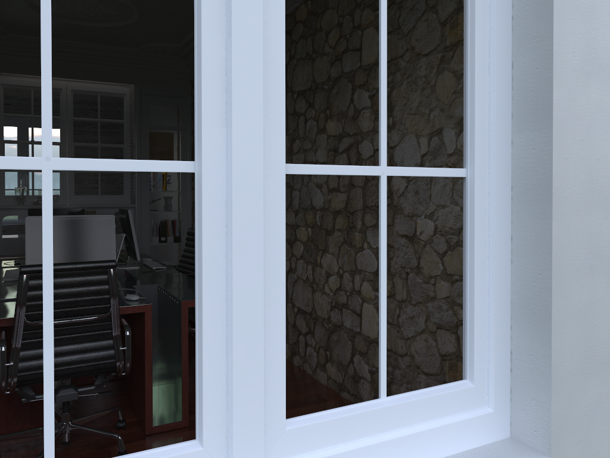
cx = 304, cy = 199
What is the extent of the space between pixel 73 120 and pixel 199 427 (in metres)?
6.11

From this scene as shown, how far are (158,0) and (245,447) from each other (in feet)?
13.9

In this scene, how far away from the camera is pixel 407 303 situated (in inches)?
114

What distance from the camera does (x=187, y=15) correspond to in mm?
4908

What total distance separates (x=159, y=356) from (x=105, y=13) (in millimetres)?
3176

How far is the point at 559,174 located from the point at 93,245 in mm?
2544

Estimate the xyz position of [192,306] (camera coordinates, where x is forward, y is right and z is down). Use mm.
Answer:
(3044, -648, 615)

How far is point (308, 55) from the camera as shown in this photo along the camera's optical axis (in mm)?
3897

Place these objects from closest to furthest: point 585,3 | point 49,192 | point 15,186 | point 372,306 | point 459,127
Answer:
1. point 49,192
2. point 585,3
3. point 459,127
4. point 372,306
5. point 15,186

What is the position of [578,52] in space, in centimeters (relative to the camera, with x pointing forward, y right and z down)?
(177, 92, -49)

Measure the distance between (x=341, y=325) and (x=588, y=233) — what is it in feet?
6.60

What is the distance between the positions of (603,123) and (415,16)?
4.26 feet

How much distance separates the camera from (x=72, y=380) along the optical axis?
3.67 m

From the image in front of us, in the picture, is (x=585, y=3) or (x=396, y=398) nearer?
(x=396, y=398)

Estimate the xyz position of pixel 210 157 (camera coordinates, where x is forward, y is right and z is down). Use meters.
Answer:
(1.06, -0.19, -0.08)

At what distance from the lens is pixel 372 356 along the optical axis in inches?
126

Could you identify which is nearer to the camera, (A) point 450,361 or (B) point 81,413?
(A) point 450,361

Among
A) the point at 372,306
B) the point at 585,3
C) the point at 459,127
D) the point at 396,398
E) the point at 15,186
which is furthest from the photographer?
the point at 15,186

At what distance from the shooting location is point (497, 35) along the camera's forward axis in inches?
55.1

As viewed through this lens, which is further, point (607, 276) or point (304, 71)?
point (304, 71)

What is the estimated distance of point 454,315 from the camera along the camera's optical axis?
2.58 meters

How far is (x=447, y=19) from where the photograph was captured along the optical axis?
2.61 metres

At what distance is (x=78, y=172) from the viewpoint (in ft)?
21.1
